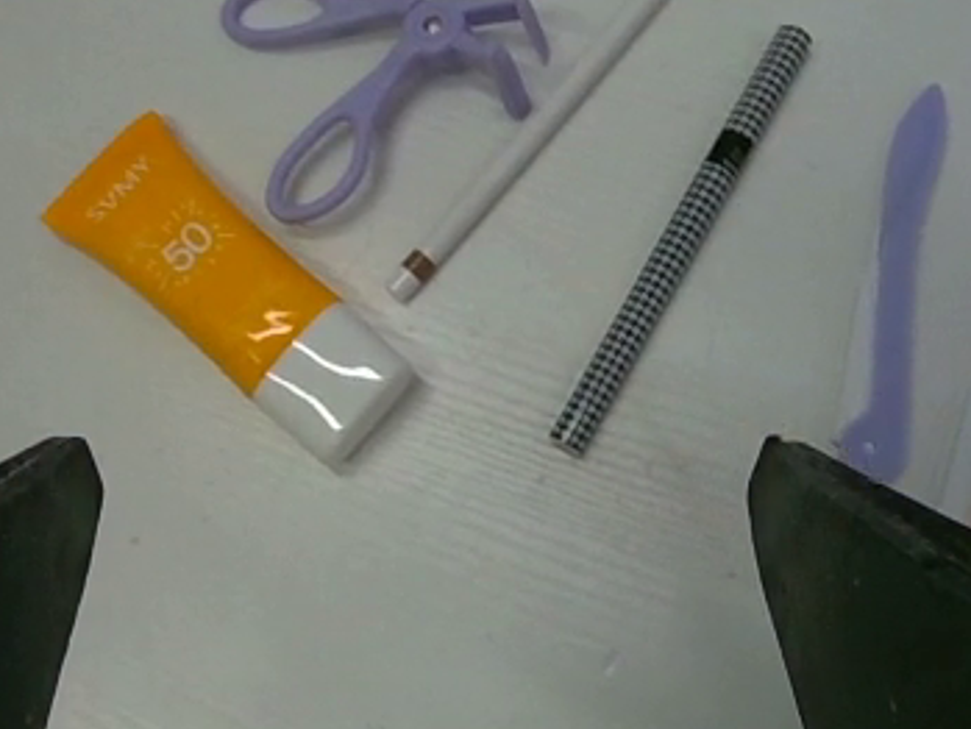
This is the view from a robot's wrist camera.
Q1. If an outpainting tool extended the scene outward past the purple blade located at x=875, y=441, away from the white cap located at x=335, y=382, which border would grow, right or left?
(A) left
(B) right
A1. B

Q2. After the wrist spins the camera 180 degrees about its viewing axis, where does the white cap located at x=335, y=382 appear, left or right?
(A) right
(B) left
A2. A

